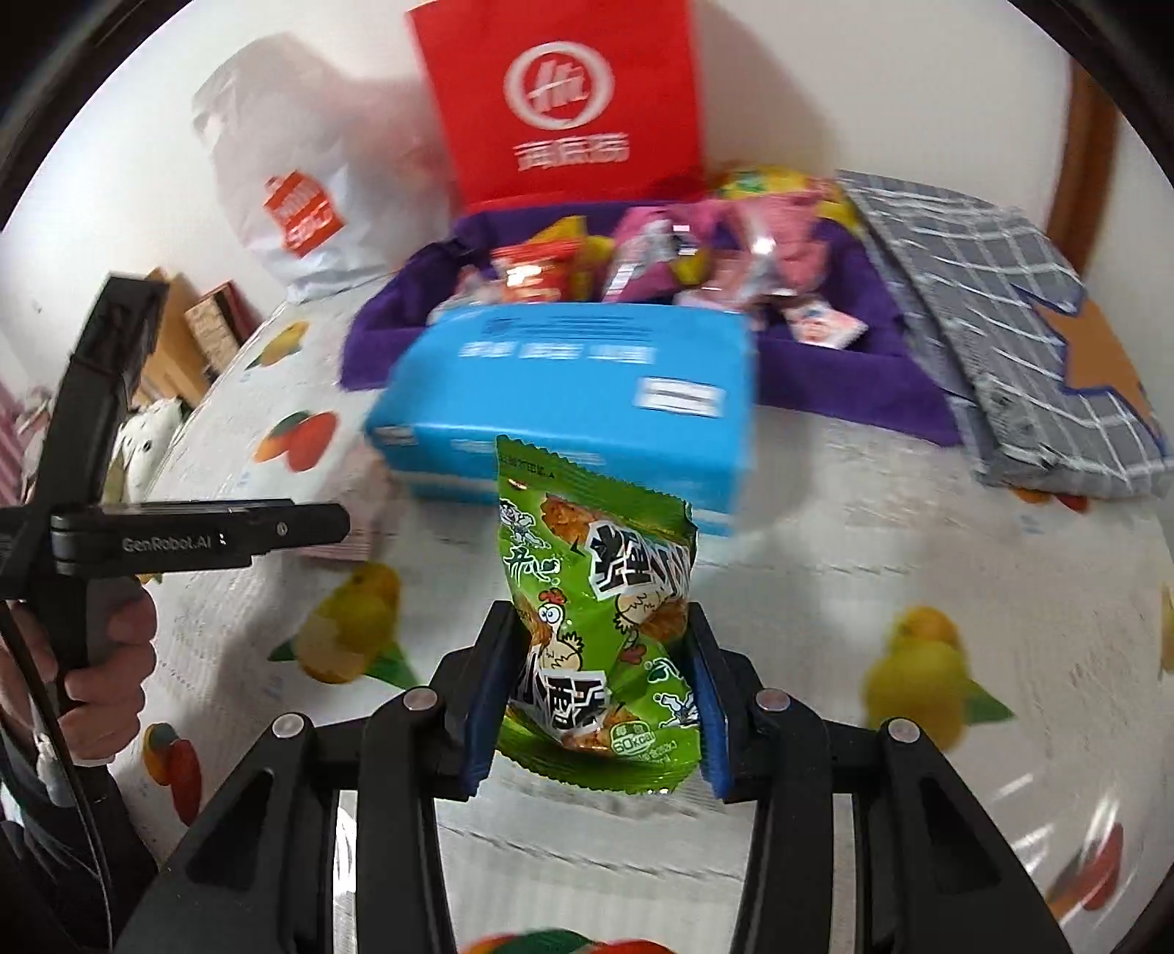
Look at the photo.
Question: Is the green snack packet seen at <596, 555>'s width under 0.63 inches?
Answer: No.

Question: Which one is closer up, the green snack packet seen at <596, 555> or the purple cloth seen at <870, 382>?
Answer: The green snack packet.

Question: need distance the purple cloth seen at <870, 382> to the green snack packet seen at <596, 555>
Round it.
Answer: Approximately 7 inches.

